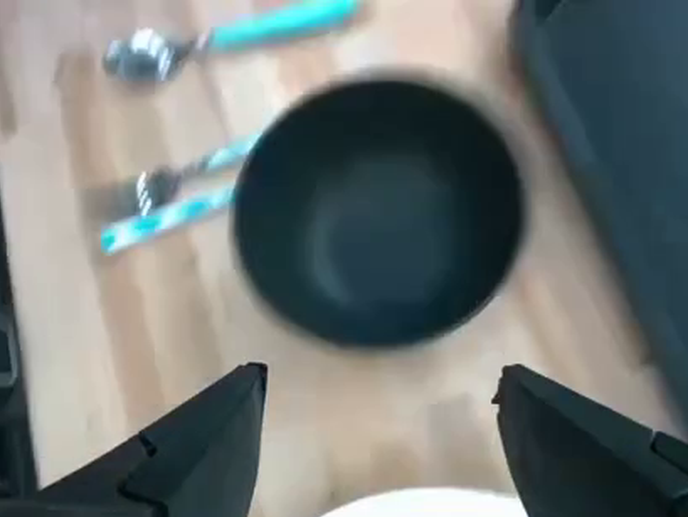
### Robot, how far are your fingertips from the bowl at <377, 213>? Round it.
About 23cm from the bowl at <377, 213>.

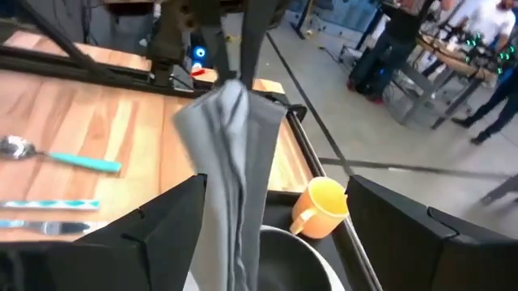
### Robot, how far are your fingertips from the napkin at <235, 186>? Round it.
About 5cm from the napkin at <235, 186>.

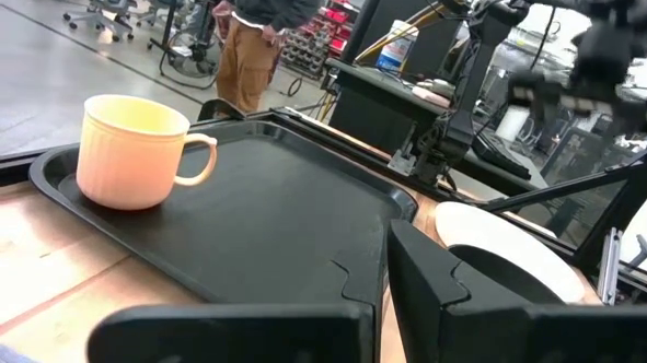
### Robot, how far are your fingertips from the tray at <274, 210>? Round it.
About 38cm from the tray at <274, 210>.

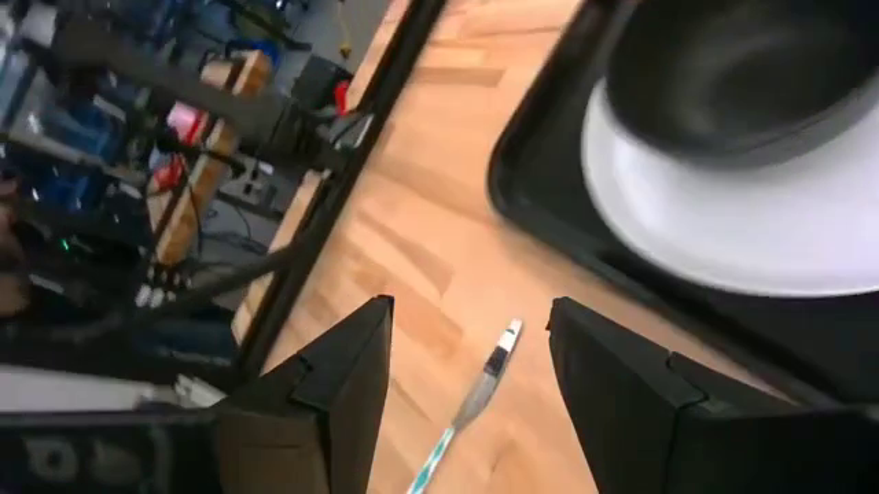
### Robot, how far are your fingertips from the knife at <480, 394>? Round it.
About 29cm from the knife at <480, 394>.

